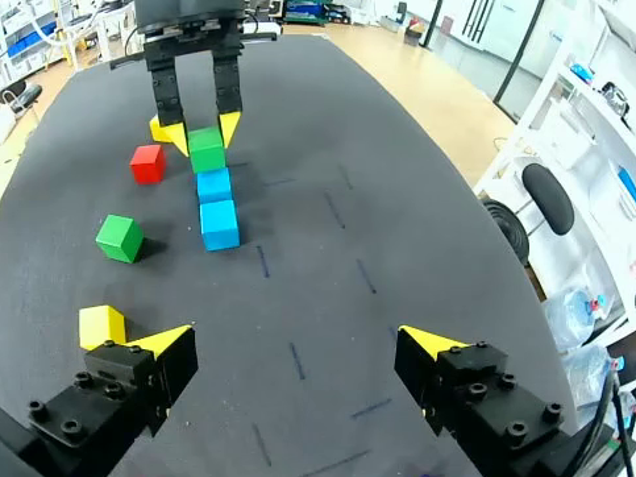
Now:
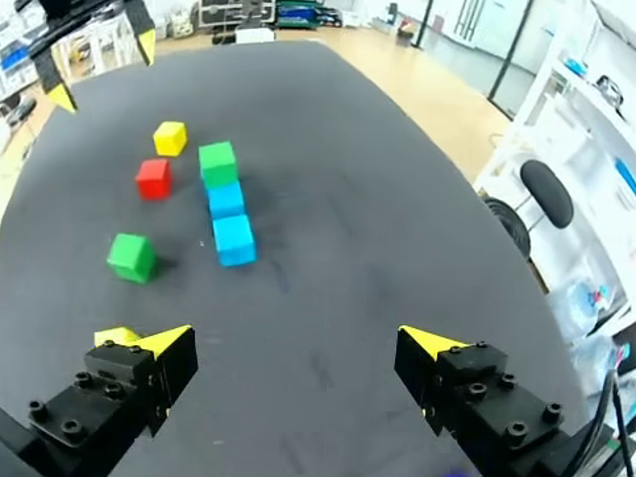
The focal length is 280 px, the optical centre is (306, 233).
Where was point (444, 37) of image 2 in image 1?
[452, 38]
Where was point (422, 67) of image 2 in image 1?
[428, 67]
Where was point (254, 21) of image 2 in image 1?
[262, 15]
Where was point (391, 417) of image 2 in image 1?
[371, 413]
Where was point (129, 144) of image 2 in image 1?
[127, 130]
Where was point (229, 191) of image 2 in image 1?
[218, 176]
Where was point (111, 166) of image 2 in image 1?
[107, 151]
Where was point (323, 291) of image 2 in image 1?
[307, 280]
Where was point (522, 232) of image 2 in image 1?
[521, 236]
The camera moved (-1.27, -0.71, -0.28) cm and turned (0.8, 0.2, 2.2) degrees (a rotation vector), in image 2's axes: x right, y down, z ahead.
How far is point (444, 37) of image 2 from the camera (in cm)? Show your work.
Match in image 1: (452, 38)
Lens distortion: too large to triangulate
Estimated depth ≈ 290.2 cm
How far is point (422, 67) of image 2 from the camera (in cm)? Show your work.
Match in image 1: (428, 67)
Lens distortion: too large to triangulate
Estimated depth ≈ 267.9 cm
